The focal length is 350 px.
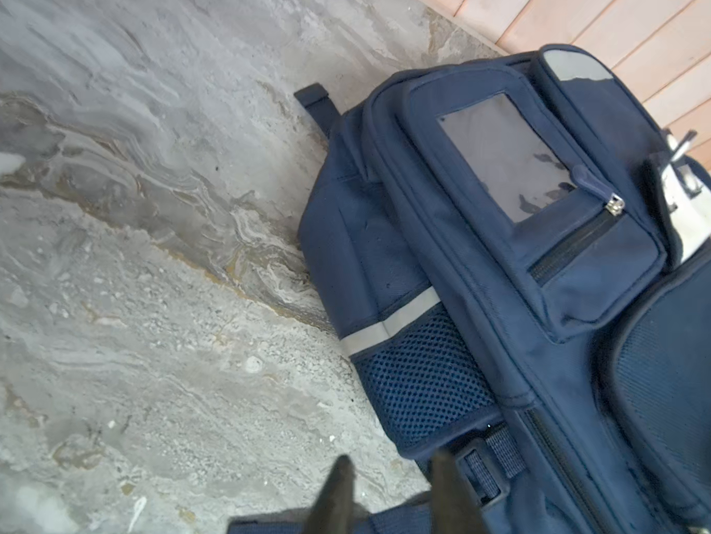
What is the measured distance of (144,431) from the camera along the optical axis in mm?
211

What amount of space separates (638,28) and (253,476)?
0.561 metres

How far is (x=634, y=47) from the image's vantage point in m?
0.386

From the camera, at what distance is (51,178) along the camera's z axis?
22.7 cm

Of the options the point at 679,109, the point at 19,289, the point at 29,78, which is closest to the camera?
the point at 19,289

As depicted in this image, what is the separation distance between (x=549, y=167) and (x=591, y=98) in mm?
92

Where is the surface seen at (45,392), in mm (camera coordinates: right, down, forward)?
(-162, 62, 203)

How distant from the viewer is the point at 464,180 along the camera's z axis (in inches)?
7.45

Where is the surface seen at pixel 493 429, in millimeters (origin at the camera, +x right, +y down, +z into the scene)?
(77, 84, 185)

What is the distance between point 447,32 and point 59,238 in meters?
0.388

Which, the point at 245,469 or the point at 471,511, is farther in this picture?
the point at 245,469

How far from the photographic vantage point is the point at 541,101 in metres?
0.247

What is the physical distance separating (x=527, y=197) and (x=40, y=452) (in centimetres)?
29.4

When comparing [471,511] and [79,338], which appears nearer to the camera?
[471,511]

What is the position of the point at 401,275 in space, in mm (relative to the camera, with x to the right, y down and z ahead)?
(28, 5, 203)

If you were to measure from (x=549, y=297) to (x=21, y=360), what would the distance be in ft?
0.921

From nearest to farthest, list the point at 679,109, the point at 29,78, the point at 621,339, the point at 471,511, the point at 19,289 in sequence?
1. the point at 471,511
2. the point at 621,339
3. the point at 19,289
4. the point at 29,78
5. the point at 679,109

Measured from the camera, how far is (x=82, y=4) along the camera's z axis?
259 mm

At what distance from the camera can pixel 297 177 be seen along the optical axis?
10.92 inches

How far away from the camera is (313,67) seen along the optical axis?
1.011 ft

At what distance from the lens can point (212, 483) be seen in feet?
0.702

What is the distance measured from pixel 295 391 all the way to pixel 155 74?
0.751 ft

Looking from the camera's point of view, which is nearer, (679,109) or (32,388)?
(32,388)
